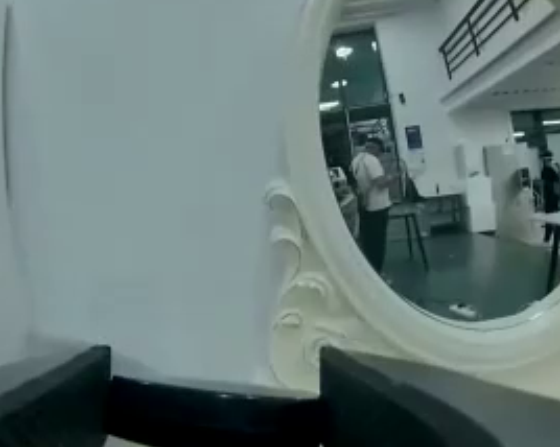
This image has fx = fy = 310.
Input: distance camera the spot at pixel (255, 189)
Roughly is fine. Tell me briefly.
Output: Approximately 517 millimeters.
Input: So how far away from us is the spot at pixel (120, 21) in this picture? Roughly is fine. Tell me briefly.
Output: It's roughly 535 millimeters from the lens.
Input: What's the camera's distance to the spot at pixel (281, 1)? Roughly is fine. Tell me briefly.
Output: Estimated at 464 millimeters.
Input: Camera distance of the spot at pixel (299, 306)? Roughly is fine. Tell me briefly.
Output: Roughly 443 millimeters from the viewpoint.
